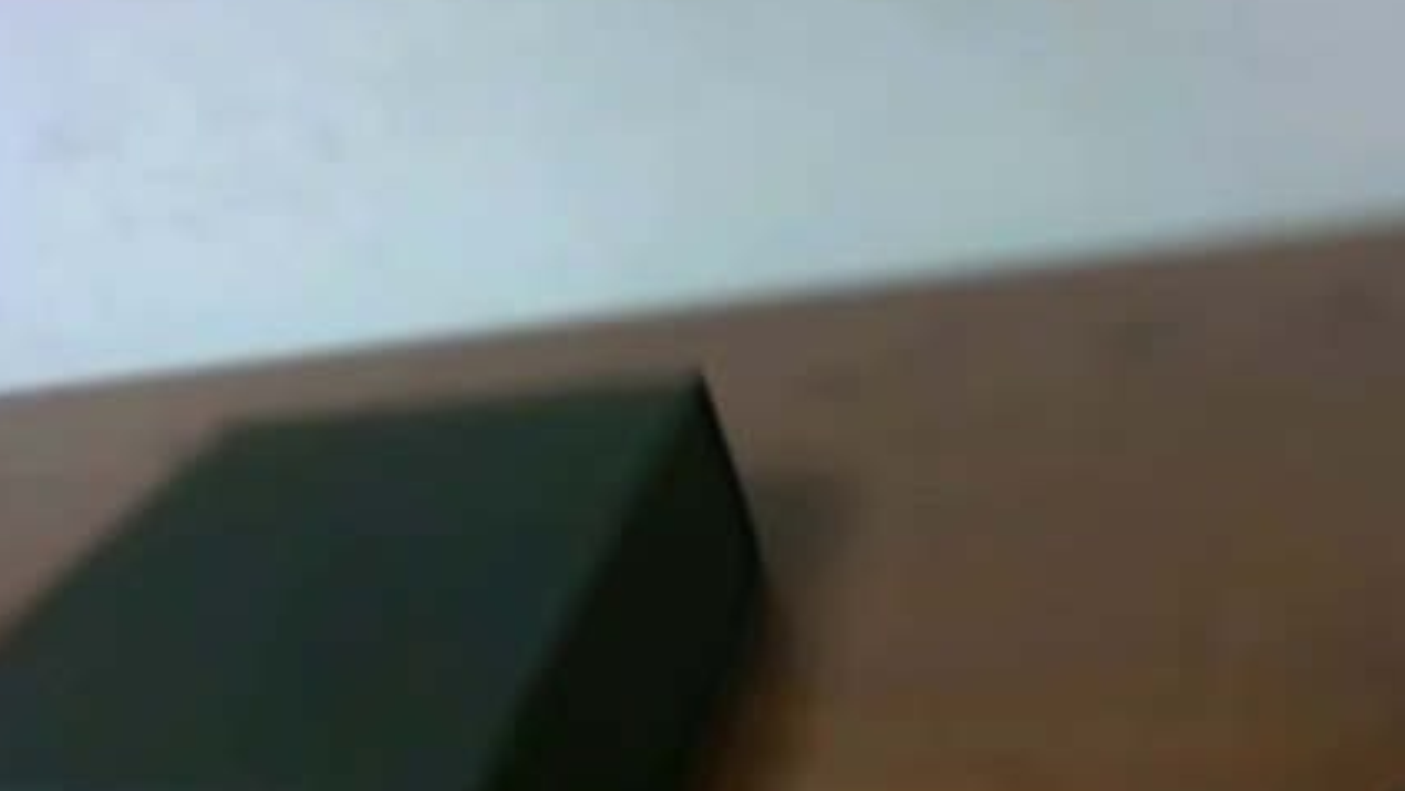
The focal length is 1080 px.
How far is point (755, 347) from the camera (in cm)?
53.2
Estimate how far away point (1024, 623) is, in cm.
33.8
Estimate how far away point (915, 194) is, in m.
0.575
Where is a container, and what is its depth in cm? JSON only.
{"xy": [340, 646], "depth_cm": 27.9}
